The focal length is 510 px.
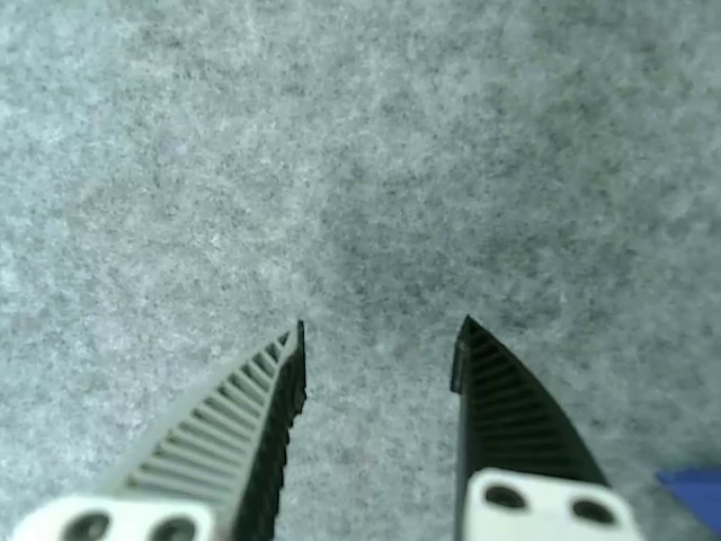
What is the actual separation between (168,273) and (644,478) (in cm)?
13.9

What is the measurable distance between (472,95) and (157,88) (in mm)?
75

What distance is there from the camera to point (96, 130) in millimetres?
125

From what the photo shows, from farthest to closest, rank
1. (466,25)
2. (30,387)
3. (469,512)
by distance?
(30,387) > (466,25) > (469,512)

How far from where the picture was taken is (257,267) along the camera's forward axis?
0.131m

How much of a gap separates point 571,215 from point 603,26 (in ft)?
0.142

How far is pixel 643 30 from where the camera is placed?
0.381 feet

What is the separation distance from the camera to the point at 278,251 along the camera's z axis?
0.129 m

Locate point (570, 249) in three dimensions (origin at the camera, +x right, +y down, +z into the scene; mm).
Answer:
(52, -6, 126)

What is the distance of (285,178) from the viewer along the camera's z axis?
125 millimetres

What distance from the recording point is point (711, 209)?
124mm

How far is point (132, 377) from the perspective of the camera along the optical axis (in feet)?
0.454

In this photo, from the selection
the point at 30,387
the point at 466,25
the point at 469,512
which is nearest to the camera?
the point at 469,512

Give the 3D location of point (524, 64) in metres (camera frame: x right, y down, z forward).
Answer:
(0.038, -0.049, 0.119)

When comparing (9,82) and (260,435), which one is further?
(9,82)

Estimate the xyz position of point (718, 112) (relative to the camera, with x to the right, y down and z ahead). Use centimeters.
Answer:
(8.4, -3.8, 11.9)

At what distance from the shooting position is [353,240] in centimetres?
12.8

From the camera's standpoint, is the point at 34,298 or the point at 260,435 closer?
the point at 260,435

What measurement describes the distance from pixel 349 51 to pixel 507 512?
3.96 inches

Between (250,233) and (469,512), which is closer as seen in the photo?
(469,512)

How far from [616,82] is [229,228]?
99mm

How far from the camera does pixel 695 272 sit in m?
0.126

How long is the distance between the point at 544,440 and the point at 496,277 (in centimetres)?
4.8
